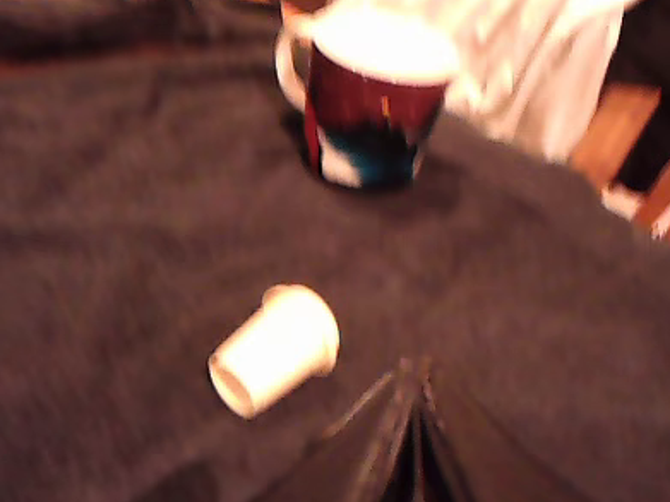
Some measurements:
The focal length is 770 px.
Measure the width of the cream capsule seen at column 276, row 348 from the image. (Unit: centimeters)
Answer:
3 centimeters
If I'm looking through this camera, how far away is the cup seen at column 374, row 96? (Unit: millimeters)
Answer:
400 millimeters
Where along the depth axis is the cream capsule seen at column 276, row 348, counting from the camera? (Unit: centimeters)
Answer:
29 centimeters
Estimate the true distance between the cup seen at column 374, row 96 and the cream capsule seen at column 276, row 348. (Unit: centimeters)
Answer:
16 centimeters
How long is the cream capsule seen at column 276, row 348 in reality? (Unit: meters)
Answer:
0.05 meters
